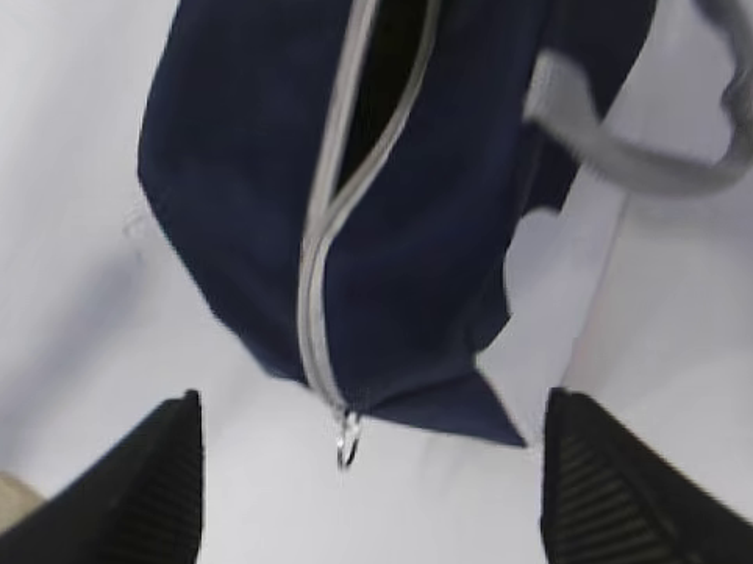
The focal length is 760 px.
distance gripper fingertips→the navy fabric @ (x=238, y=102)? 136 mm
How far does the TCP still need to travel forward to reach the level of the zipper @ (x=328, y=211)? 117 mm
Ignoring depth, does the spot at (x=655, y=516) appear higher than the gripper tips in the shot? no
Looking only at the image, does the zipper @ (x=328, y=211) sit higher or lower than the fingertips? higher
